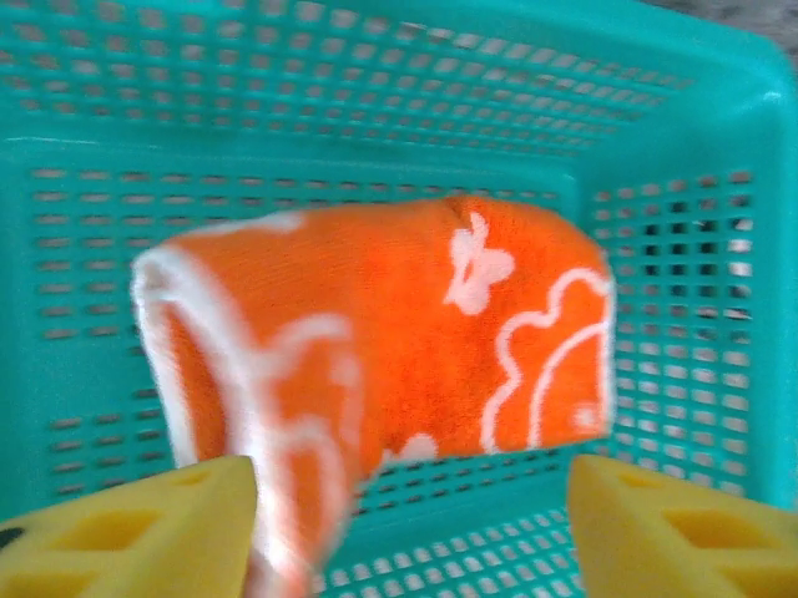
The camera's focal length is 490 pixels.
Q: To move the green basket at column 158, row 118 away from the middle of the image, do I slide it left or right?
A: left
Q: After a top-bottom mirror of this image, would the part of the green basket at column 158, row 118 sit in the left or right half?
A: left
